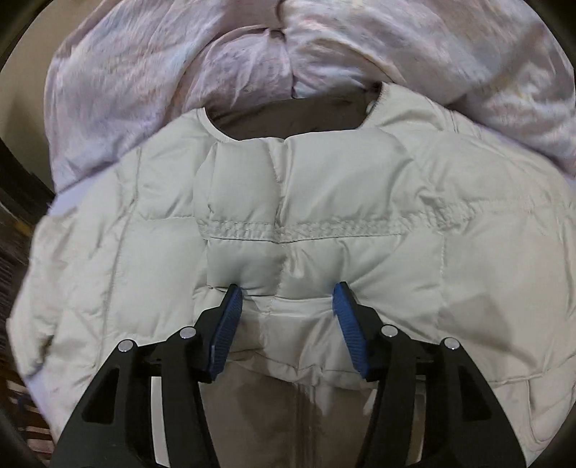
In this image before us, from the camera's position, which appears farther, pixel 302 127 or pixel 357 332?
pixel 302 127

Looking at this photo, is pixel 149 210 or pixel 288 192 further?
pixel 149 210

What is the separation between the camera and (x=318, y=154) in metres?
0.120

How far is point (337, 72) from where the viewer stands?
0.183 meters

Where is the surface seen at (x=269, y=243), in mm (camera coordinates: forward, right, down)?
(109, -9, 5)

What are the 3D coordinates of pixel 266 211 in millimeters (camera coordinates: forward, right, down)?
(111, -10, -11)

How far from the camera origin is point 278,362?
9.9cm

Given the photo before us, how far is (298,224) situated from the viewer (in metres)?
0.115

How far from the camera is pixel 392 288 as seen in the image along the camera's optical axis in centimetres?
10.2

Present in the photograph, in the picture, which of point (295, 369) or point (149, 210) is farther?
point (149, 210)

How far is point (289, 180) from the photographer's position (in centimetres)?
11.8

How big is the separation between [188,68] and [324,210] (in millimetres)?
239

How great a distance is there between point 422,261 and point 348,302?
0.047 meters

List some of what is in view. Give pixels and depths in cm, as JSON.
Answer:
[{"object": "jacket", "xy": [324, 202], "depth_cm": 11.2}]

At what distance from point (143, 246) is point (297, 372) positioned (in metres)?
0.140

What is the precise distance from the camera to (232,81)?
203 millimetres

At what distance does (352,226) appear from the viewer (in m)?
0.112
